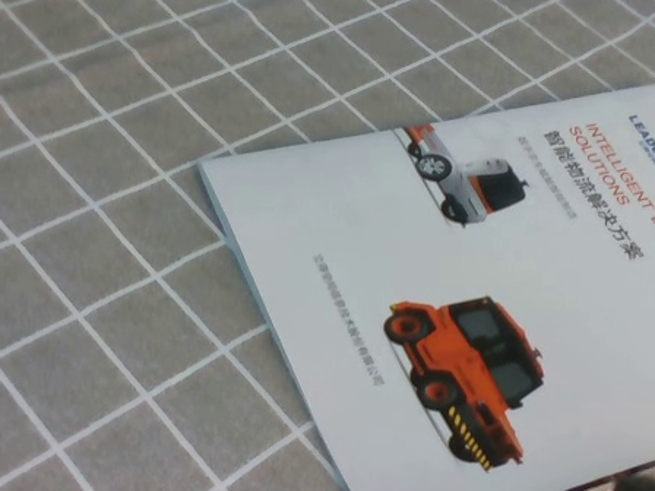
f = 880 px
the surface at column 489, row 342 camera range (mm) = 400
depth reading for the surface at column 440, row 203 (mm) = 452
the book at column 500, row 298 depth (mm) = 419
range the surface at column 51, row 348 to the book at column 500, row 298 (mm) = 204
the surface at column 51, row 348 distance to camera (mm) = 356
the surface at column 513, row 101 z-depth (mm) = 524
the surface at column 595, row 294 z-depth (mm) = 434
